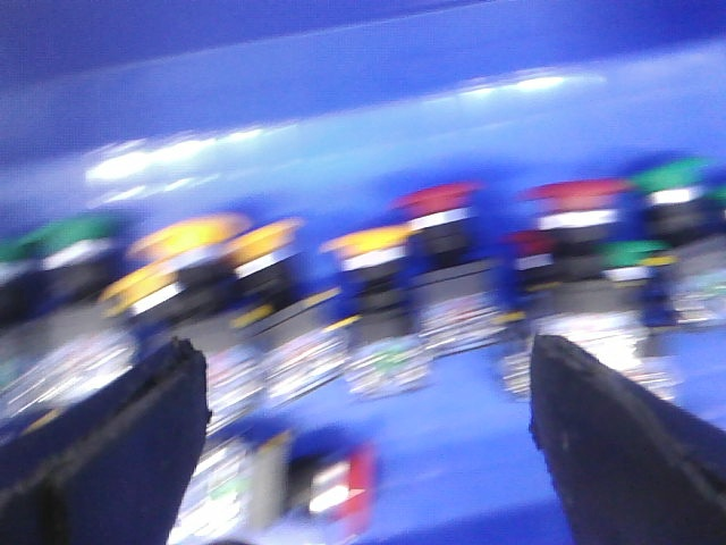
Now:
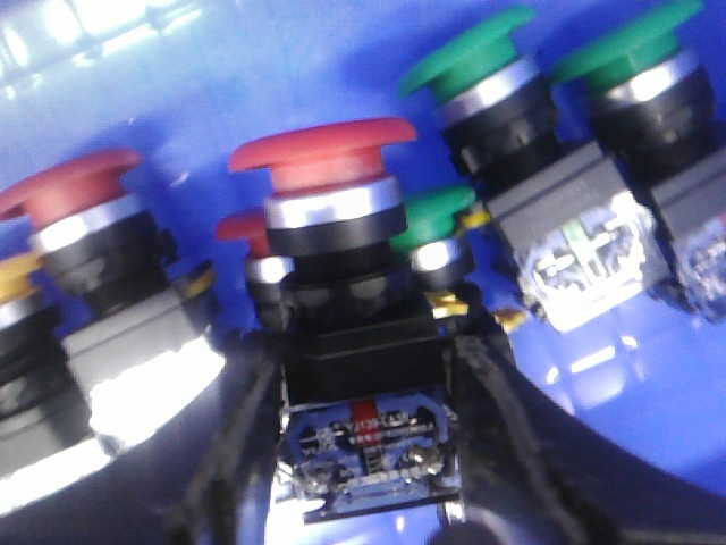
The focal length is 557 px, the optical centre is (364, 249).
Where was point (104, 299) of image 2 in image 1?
[439, 261]
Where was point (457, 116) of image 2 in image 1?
[643, 206]
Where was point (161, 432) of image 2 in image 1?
on the gripper
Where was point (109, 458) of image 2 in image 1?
[423, 348]
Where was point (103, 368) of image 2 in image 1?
[433, 297]
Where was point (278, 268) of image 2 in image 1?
[540, 262]
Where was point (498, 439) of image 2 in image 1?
on the gripper
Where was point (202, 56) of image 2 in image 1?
[494, 152]
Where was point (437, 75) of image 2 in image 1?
[638, 183]
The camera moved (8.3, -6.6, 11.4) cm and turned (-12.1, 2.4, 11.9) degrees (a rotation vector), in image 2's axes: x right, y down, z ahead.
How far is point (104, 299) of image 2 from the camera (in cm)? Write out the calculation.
Same point in image 1: (439, 261)
Lens distortion: small
Without the rotation = (439, 261) rotated by (12.1, -2.4, -11.9) degrees = (405, 129)
Parallax in x = 405 - 104 = 301 px
Pixels from centre = 405 - 364 = 41 px
Depth = (focal length * move right - pixels from centre * move ahead) / parallax = (557 * 8.3 - 41 * 11.4) / 301 = (4623.1 - 467.4) / 301 = 4155.7 / 301 = 13.8 cm
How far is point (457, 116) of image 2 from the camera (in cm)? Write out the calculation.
Same point in image 1: (643, 206)
Lens distortion: small
Without the rotation = (643, 206) rotated by (12.1, -2.4, -11.9) degrees = (600, 30)
Parallax in x = 600 - 457 = 143 px
Pixels from centre = 600 - 364 = 236 px
Depth = (focal length * move right - pixels from centre * move ahead) / parallax = (557 * 8.3 - 236 * 11.4) / 143 = (4623.1 - 2690.4) / 143 = 1932.7 / 143 = 13.5 cm
